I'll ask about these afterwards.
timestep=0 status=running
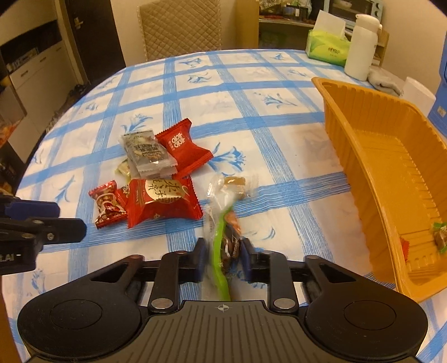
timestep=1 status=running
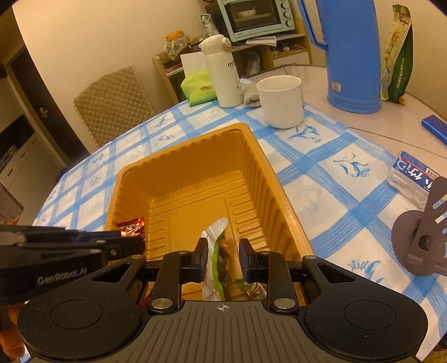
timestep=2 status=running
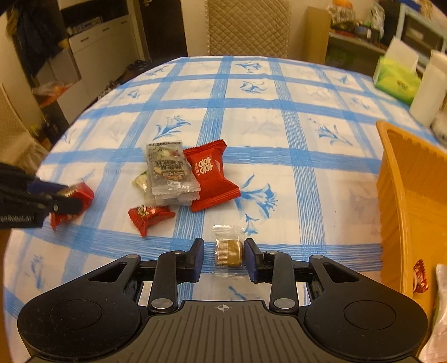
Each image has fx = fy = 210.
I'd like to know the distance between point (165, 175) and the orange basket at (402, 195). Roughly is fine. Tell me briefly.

About 0.20 metres.

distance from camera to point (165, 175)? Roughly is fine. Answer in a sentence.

Point (165, 175) sits about 0.18 metres away.

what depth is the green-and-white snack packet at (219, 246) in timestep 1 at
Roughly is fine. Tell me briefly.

Depth: 0.22 metres.

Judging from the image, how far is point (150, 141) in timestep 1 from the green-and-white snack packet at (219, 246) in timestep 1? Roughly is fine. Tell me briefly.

Estimated: 0.39 metres.

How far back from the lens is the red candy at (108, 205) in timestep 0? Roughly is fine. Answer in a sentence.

It's about 0.19 metres away.

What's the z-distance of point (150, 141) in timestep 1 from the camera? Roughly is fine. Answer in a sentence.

It's about 0.51 metres away.

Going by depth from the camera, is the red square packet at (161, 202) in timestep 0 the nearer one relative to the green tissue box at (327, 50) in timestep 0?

Yes.

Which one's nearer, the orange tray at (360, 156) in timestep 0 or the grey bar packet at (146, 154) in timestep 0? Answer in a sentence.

The nearer one is the orange tray.

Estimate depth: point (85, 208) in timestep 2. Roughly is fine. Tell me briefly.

Looks like 0.20 metres.

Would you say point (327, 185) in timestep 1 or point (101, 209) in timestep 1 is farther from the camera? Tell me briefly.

Point (101, 209) in timestep 1, by depth.

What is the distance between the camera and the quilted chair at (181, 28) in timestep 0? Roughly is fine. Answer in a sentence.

The camera is 0.83 metres from the quilted chair at (181, 28) in timestep 0.

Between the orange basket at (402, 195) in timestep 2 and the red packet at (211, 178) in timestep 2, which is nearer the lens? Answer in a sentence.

It's the orange basket.

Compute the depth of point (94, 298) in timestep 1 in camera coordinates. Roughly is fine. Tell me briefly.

Somewhere near 0.05 metres.

